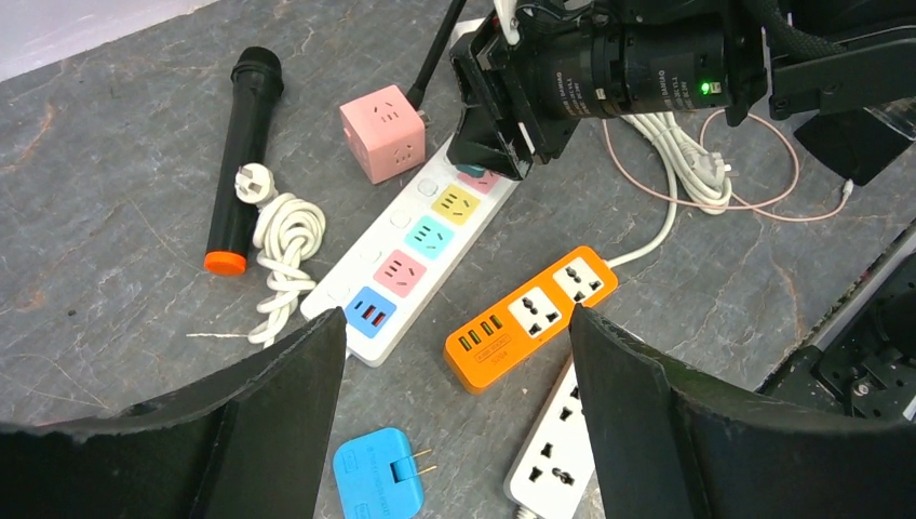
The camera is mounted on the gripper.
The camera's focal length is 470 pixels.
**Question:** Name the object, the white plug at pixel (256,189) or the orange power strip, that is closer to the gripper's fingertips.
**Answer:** The orange power strip.

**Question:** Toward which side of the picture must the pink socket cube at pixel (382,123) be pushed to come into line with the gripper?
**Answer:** Right.

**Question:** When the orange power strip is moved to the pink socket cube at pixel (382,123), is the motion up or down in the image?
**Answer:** Up.

